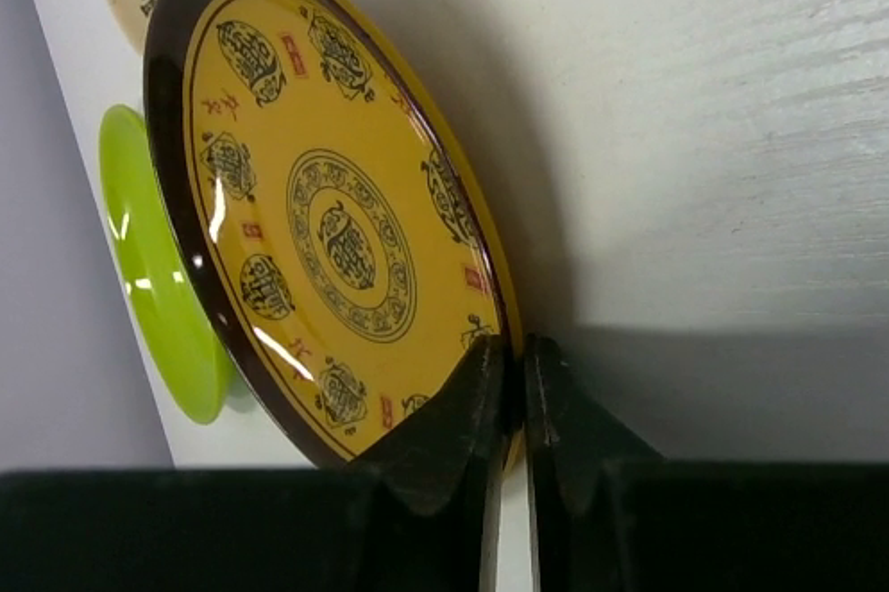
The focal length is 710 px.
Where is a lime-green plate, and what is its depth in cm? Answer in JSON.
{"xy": [194, 365], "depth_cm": 34.3}
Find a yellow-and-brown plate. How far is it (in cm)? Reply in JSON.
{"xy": [340, 249], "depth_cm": 17.8}
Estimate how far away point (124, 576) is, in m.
0.031
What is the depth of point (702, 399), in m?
0.121
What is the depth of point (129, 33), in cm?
27.1
